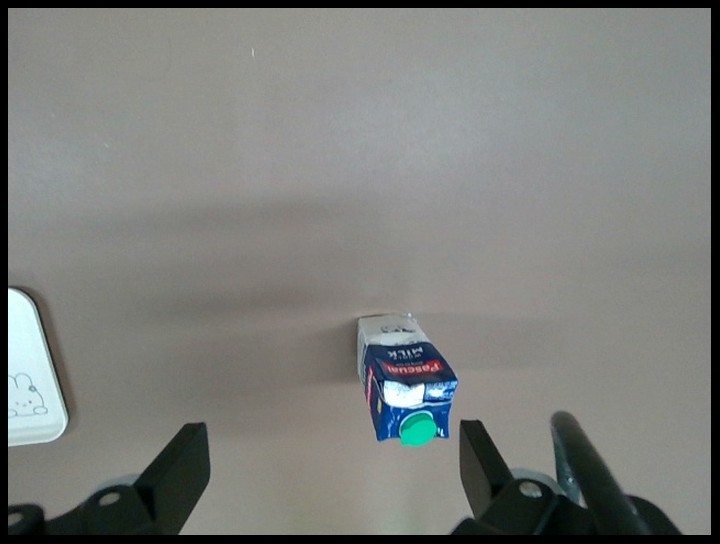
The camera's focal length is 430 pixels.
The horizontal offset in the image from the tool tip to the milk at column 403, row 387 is 0.048 meters right.
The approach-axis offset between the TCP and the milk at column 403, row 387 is 0.195 meters.
